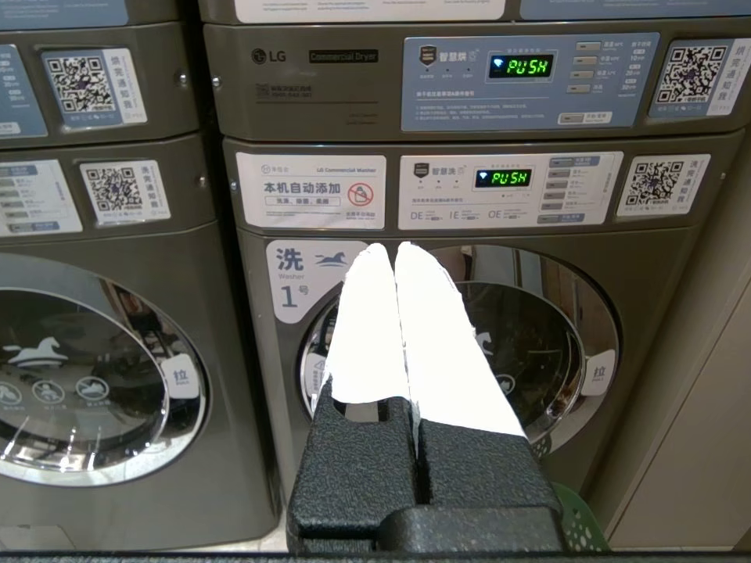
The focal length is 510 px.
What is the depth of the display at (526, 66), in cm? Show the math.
Actual span ≈ 6.9 cm
Edges: (489, 66), (552, 66)
Span in the image = 552 - 489 = 63 px
Distance from the camera = focal length × actual span / span in the image = 510 × 6.9 / 63 = 55.9 cm
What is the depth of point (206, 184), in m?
0.683
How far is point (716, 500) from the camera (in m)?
0.996
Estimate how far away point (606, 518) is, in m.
1.119
